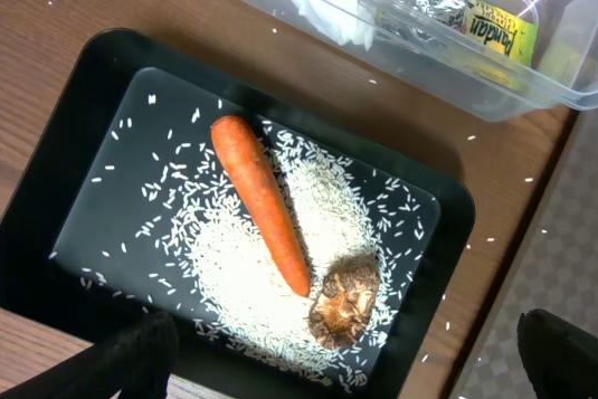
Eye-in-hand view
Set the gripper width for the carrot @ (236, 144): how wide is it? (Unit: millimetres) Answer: 24mm
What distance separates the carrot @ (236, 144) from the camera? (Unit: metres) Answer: 0.238m
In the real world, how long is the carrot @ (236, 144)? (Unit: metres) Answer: 0.127m
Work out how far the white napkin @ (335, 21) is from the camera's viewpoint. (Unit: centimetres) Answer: 24.2cm
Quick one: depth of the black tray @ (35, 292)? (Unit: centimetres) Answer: 23.9cm
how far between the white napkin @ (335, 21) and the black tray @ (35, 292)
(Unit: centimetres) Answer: 27.0cm
